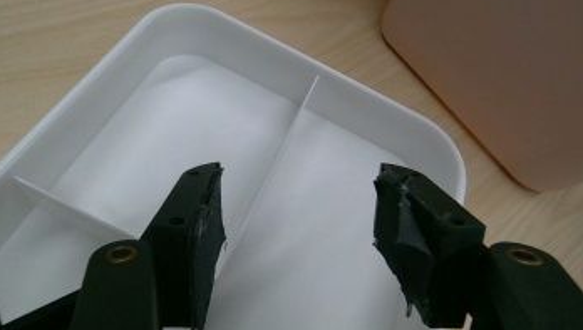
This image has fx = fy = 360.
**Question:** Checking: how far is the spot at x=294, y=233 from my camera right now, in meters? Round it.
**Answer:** The depth is 0.16 meters.

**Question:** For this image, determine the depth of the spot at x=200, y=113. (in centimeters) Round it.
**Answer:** That's 18 centimeters.

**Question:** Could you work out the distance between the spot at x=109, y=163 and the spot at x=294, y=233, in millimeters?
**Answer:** roughly 86 millimeters

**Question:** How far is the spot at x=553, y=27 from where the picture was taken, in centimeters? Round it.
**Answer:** Roughly 17 centimeters from the viewpoint.

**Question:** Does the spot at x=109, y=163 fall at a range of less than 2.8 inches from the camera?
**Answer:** No.

